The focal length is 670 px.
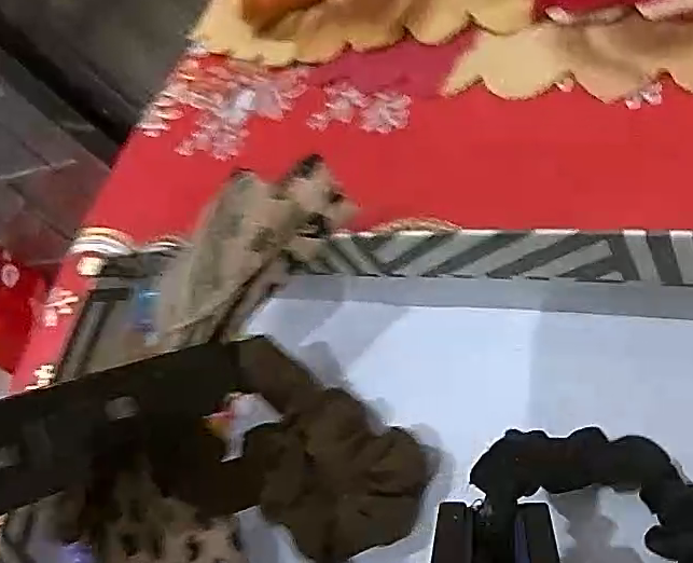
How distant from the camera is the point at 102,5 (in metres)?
0.855

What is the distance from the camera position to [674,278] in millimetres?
136

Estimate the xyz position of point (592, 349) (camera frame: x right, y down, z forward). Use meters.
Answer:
(0.062, 0.017, 0.160)

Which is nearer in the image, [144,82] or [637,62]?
[637,62]

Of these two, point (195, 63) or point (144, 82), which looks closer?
point (195, 63)

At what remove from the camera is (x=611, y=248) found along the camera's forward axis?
138 mm

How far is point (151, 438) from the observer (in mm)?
180

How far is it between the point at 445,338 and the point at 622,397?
0.056 metres

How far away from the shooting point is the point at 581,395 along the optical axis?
0.512ft

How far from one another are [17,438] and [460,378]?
116mm

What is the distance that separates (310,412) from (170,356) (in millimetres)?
41

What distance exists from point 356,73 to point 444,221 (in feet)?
0.369

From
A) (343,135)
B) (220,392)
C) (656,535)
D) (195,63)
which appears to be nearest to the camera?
(656,535)

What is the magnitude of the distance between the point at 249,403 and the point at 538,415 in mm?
104

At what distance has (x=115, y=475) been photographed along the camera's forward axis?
179 mm

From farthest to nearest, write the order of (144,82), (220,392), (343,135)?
(144,82), (343,135), (220,392)

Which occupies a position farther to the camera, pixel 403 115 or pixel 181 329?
pixel 403 115

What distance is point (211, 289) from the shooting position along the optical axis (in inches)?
7.37

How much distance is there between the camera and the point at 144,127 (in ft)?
1.300

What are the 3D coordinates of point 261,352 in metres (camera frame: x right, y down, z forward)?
(-0.025, 0.020, 0.190)

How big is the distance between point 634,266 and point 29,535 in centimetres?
24.9

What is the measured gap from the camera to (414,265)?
0.180 metres

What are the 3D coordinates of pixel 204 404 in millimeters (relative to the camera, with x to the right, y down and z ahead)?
(-40, 33, 179)
